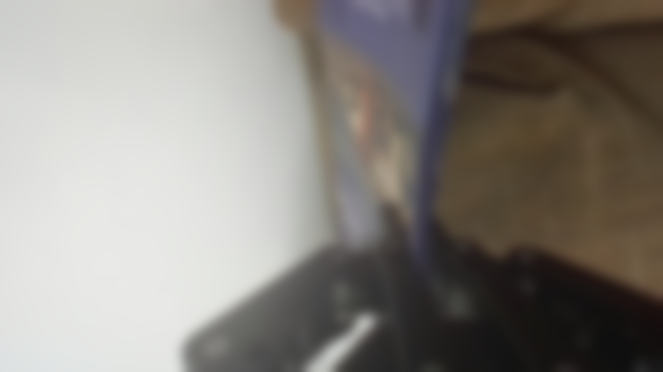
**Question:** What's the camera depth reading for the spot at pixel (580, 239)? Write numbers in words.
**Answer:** Twenty-three centimetres.

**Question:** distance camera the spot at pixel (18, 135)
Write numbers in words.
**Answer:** Twenty-nine centimetres.

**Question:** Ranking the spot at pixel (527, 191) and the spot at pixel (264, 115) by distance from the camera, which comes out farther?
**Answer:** The spot at pixel (264, 115).

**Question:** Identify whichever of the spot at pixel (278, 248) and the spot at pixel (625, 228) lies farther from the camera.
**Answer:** The spot at pixel (278, 248).

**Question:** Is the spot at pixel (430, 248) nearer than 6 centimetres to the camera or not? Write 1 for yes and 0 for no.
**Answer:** 0

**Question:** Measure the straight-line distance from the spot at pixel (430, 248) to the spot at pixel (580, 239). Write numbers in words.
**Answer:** Fourteen centimetres.

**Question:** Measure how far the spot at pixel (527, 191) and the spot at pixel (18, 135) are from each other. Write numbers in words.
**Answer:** Thirty-six centimetres.

